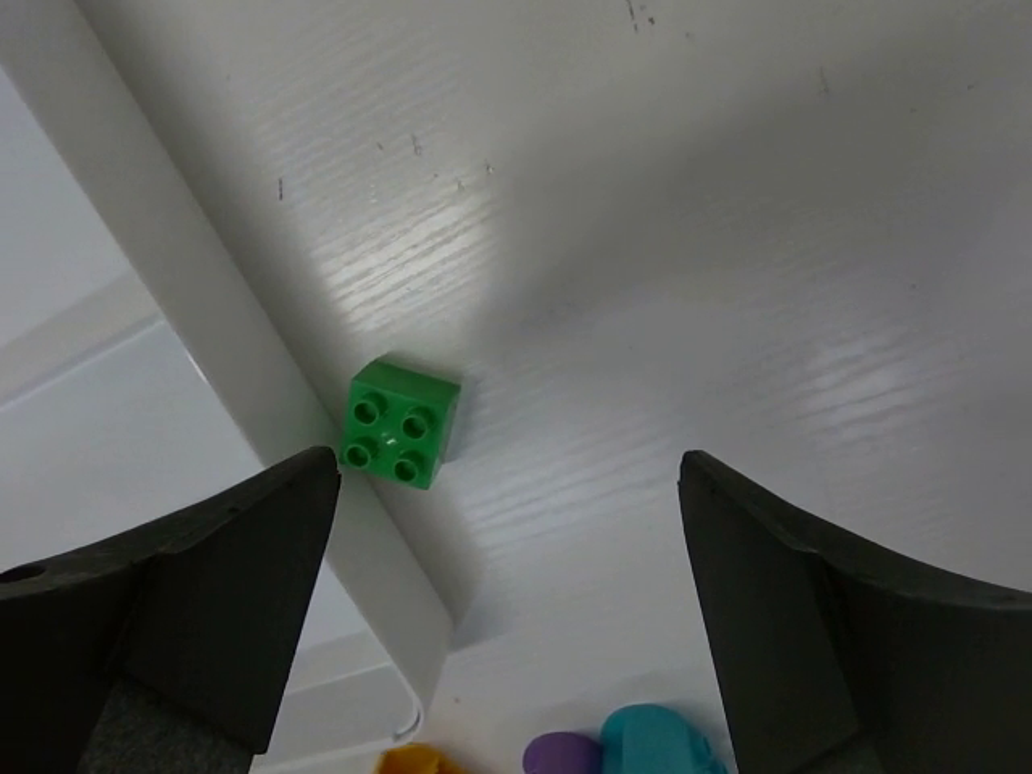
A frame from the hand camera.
(1) gripper aperture needed for the small green brick near 399,418? Tell me briefly.
Solution: That'd be about 3.2 centimetres.
